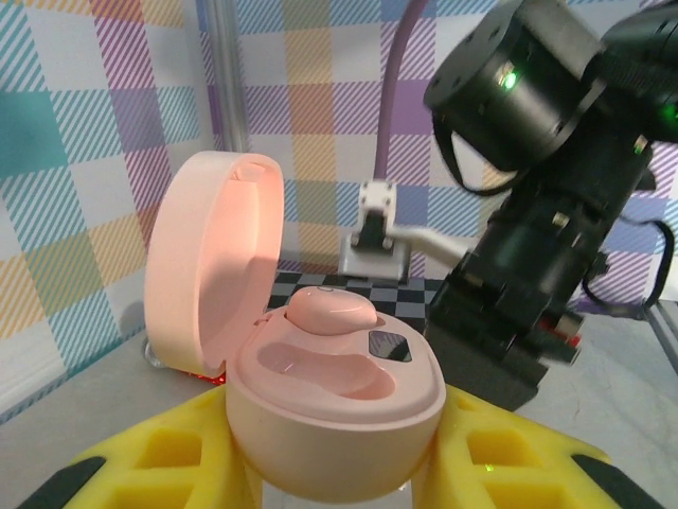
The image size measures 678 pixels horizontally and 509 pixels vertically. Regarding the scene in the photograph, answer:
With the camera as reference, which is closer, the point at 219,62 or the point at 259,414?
the point at 259,414

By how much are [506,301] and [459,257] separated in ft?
0.131

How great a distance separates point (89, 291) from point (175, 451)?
59.4cm

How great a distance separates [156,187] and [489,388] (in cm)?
62.2

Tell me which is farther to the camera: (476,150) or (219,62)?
(219,62)

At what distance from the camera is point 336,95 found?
0.738m

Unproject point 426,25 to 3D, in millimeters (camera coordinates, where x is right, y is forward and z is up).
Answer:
(146, 644, 358)

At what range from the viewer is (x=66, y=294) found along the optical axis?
21.32 inches

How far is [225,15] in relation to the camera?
2.405 ft

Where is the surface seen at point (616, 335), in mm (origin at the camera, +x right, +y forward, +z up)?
(393, 572, -111)

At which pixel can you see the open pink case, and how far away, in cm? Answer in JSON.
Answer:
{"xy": [337, 407], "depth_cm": 6.0}

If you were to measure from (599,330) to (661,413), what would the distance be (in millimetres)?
162

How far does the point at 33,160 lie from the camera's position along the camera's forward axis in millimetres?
489

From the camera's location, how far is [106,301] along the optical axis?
601 millimetres

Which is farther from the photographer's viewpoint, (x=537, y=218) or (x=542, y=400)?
(x=542, y=400)

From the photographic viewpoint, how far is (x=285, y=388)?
0.064 m

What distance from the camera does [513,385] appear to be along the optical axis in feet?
0.636

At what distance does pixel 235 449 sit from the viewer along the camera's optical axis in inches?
2.67
